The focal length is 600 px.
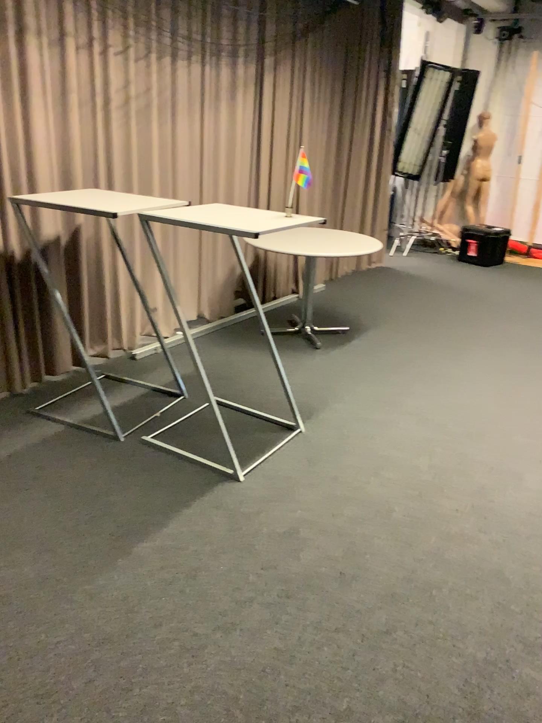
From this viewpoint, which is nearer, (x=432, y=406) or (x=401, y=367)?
(x=432, y=406)

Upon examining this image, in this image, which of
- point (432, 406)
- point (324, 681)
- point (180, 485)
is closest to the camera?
point (324, 681)

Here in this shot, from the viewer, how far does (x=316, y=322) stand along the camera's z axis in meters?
4.81

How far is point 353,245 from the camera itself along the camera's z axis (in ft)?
10.3

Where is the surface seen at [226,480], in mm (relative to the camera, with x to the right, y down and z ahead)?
(-195, 559, 2652)

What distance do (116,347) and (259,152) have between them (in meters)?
1.96

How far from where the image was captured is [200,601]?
6.45ft

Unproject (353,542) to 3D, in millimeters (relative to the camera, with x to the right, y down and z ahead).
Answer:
(319, 725, 2309)

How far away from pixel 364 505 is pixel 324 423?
2.40 ft

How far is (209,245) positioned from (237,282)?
0.40m

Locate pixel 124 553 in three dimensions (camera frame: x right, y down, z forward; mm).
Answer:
(-524, 719, 2160)

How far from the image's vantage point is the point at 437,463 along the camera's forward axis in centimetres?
291

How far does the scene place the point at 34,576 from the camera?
2.03 meters

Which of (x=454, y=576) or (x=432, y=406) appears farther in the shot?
(x=432, y=406)

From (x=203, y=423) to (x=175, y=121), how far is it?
203cm

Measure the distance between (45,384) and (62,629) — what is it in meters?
1.82

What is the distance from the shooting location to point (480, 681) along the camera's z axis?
175 centimetres

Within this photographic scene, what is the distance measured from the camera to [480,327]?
4.96 meters

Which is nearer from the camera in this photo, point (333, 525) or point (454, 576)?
point (454, 576)

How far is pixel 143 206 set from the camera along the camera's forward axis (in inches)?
98.8

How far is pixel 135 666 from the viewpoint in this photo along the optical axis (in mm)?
1722

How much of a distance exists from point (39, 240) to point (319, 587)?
2.29 meters

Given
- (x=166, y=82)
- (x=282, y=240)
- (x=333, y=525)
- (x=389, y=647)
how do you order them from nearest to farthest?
(x=389, y=647)
(x=333, y=525)
(x=282, y=240)
(x=166, y=82)
